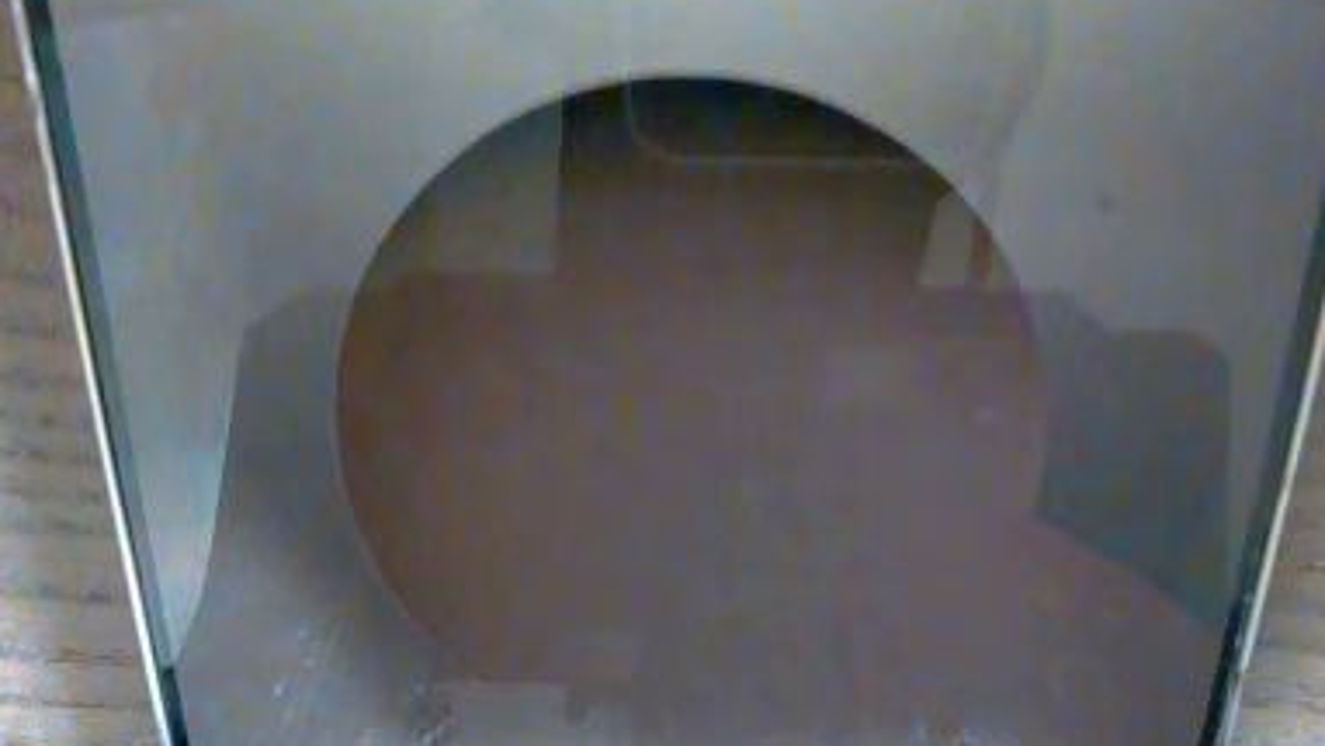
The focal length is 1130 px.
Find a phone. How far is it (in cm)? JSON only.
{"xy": [705, 209], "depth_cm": 7.5}
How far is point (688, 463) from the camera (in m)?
0.081
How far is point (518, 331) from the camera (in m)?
0.078
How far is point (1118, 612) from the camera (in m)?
0.085
